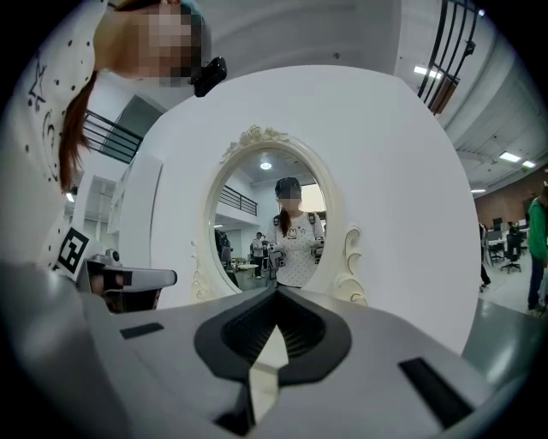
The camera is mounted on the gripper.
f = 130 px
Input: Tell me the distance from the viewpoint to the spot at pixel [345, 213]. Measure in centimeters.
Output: 31.6 centimeters
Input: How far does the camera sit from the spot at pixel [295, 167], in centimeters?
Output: 42.0 centimeters
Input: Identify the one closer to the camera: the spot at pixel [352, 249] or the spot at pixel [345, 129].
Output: The spot at pixel [352, 249]
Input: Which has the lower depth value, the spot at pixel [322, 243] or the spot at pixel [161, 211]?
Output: The spot at pixel [322, 243]
